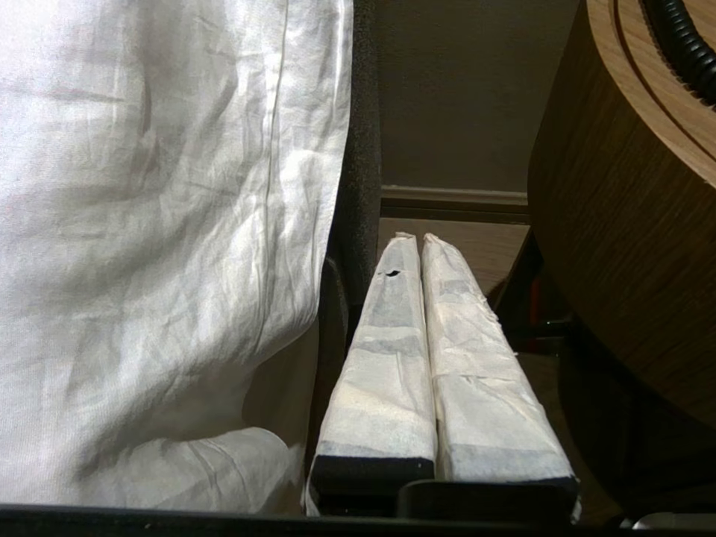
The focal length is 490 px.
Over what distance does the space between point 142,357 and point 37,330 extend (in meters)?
0.032

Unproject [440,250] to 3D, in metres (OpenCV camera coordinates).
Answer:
(0.020, -0.004, 0.116)

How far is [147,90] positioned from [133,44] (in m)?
0.016

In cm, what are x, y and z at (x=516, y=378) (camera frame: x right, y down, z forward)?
(2.7, 1.9, 8.3)

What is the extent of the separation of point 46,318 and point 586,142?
0.272 m

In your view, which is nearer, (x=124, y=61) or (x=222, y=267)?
(x=124, y=61)

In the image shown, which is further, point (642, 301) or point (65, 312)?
point (642, 301)

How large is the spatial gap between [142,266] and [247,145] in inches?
3.22

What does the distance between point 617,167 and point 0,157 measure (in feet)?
0.866

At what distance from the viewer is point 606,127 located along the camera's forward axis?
249 mm

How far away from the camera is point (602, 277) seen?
29.3cm

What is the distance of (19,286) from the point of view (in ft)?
0.472

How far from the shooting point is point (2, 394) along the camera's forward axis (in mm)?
138

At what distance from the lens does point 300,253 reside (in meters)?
0.241

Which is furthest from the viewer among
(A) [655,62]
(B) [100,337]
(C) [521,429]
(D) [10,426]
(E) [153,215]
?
(A) [655,62]

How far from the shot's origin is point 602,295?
0.985 feet

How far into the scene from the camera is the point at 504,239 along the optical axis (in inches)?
35.69

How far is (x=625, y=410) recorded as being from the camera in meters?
0.722

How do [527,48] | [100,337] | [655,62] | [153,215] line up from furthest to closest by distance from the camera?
[527,48], [655,62], [153,215], [100,337]

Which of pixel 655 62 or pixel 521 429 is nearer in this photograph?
pixel 521 429

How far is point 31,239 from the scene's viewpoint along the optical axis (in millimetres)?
148

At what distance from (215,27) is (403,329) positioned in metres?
0.192

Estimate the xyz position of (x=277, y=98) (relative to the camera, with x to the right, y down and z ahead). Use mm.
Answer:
(-40, -84, 240)
